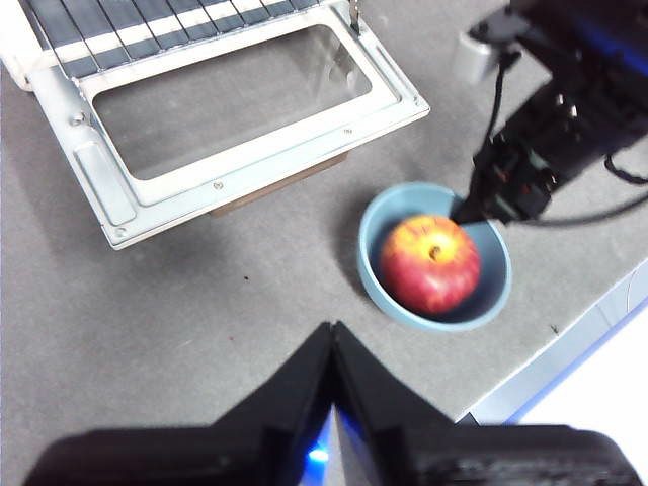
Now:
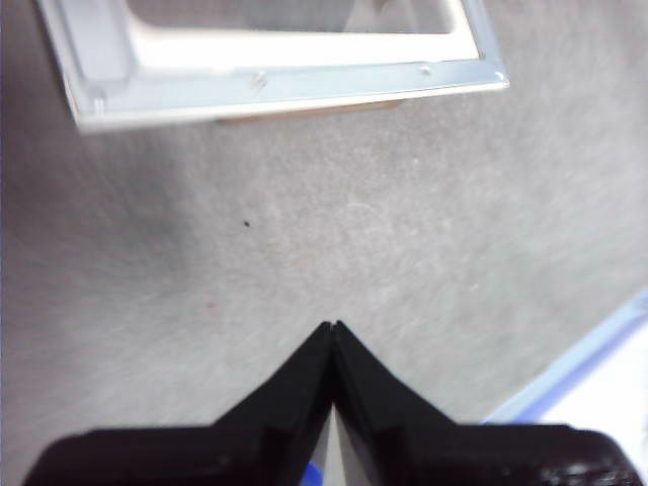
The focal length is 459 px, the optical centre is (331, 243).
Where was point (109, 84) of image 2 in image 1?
[127, 223]
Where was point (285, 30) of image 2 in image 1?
[248, 139]
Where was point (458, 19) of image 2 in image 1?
[373, 80]
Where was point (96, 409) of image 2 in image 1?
[169, 418]
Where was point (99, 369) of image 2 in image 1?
[166, 392]
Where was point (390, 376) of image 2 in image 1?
on the gripper
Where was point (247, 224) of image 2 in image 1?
[247, 278]
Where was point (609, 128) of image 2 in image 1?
hidden
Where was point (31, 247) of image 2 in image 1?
[114, 327]
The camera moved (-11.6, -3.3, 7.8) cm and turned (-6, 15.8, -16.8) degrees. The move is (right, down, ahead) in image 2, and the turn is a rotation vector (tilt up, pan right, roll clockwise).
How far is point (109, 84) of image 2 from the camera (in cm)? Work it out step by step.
In image 1: (127, 223)
Lens distortion: small
With the camera's turn undone = (127, 223) rotated by (6, -15.8, 16.8) degrees = (-28, 75)
Shift in x = -28 - 109 = -137 px
Pixels from centre = -28 - 331 = -359 px
Depth = (focal length * move right - pixels from centre * move ahead) / shift = (459 * (-11.6) - (-359) * 7.8) / (-137) = (-5324.4 - (-2800.2)) / (-137) = -2524.2 / (-137) = 18.4 cm
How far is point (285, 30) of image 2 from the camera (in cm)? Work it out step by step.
In image 1: (248, 139)
Lens distortion: small
With the camera's turn undone = (248, 139) rotated by (6, -15.8, 16.8) degrees = (150, 34)
Shift in x = 150 - 285 = -135 px
Pixels from centre = 150 - 331 = -181 px
Depth = (focal length * move right - pixels from centre * move ahead) / shift = (459 * (-11.6) - (-181) * 7.8) / (-135) = (-5324.4 - (-1411.8)) / (-135) = -3912.6 / (-135) = 29.0 cm
